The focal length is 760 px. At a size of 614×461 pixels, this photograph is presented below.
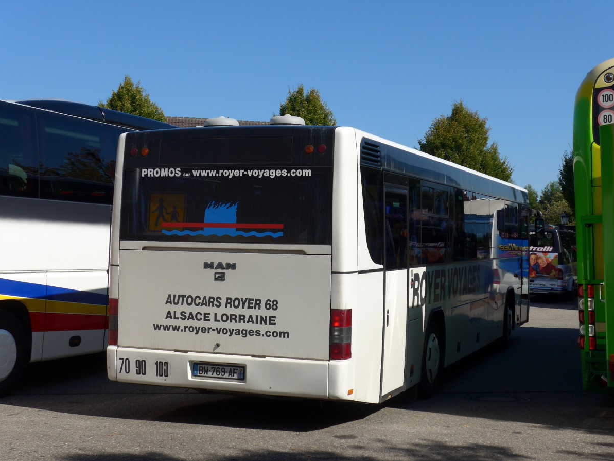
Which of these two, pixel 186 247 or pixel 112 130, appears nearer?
pixel 186 247

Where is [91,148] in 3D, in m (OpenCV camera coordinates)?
(-3.11, -1.18, 10.94)

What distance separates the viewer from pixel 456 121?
47.2m

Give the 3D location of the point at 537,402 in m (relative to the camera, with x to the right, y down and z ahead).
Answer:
(2.82, 2.11, 9.30)

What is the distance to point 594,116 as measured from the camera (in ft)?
25.8

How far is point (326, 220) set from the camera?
710cm

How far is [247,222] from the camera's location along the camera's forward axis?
7.42 metres

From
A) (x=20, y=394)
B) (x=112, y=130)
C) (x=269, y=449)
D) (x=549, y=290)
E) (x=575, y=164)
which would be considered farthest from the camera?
(x=549, y=290)

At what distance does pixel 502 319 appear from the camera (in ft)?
45.6

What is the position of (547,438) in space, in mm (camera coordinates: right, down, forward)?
(2308, 1992, 7293)

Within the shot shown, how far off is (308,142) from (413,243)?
209 centimetres

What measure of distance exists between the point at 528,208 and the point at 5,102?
1061cm

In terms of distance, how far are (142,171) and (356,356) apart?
9.60 feet

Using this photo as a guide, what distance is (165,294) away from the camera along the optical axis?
7.67m

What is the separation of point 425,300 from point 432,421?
1.60 meters

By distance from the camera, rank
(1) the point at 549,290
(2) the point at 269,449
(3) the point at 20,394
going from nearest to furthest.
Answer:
(2) the point at 269,449 → (3) the point at 20,394 → (1) the point at 549,290

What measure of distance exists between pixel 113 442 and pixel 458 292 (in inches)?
215

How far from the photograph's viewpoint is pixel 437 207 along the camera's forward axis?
9624 mm

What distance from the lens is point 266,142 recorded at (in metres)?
7.42

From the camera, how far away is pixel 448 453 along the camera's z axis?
6.57 metres

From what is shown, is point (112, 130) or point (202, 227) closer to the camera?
point (202, 227)

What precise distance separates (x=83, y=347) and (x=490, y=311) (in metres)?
6.57

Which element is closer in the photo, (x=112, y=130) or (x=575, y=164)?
(x=575, y=164)
